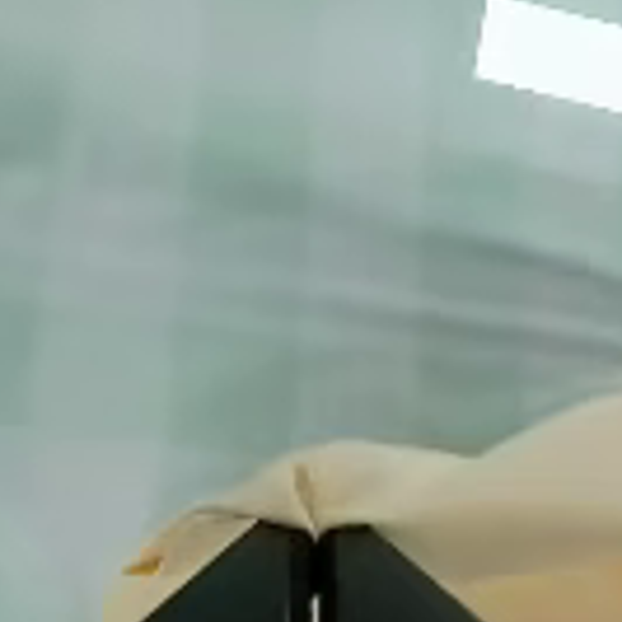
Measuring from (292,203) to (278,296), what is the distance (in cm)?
3.2

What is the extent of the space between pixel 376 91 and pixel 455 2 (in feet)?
0.169

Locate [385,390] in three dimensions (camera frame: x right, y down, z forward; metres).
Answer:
(0.023, 0.025, 0.348)

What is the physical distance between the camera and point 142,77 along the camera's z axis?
361 millimetres

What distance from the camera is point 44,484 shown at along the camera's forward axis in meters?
0.309

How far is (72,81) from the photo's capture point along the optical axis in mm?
353

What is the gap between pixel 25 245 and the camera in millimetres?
331

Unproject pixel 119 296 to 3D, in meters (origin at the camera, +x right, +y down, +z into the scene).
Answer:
(-0.057, -0.004, 0.334)

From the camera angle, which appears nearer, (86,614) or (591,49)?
(86,614)

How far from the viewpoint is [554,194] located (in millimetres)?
391

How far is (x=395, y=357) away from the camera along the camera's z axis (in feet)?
1.158

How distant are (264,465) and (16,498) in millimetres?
71

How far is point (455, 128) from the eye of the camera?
0.388 metres

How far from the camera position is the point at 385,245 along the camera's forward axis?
36.5 centimetres

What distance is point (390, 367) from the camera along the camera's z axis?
1.152 ft

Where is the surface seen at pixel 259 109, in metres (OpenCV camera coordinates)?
(-0.017, -0.065, 0.369)

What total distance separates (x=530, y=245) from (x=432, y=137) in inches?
1.94

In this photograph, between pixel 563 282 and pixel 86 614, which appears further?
pixel 563 282

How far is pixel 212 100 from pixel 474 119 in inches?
3.61

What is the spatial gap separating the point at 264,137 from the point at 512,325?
101mm
